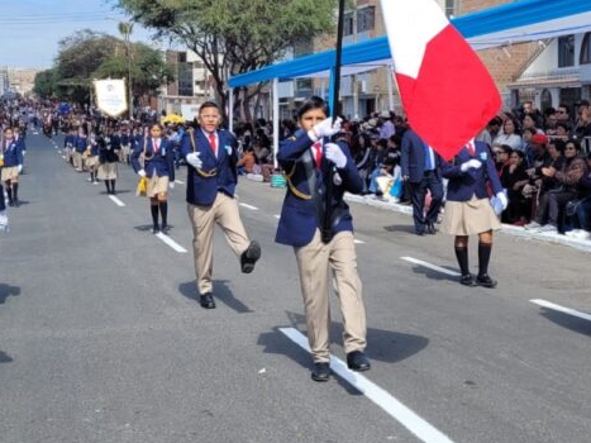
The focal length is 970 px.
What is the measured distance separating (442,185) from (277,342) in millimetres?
8952

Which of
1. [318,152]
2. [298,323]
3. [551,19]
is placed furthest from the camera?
[551,19]

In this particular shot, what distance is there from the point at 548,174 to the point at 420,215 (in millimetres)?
2216

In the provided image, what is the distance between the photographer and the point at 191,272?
12.2m

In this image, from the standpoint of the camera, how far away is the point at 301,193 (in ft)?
22.7

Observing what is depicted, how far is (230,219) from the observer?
402 inches

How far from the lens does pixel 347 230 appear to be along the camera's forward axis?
6957 mm

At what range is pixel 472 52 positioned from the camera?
6.97m

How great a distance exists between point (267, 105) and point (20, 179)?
138 feet

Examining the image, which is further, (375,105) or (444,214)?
(375,105)

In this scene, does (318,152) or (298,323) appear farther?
(298,323)

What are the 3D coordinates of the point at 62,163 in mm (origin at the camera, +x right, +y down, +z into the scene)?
(-10817, -2677, 45181)

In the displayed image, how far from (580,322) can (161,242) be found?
8.09m

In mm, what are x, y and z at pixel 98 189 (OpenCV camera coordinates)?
(-5844, -957, 28796)

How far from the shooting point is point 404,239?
15712 millimetres

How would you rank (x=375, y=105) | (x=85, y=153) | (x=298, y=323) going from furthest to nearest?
(x=375, y=105) → (x=85, y=153) → (x=298, y=323)

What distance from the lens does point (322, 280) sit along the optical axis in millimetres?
6893

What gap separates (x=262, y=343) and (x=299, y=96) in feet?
201

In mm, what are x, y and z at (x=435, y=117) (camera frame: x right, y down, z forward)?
(968, -720, 6699)

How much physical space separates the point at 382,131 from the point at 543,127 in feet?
15.7

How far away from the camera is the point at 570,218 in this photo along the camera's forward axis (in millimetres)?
15388

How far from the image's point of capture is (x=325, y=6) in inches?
1775

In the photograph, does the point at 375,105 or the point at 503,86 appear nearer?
the point at 503,86
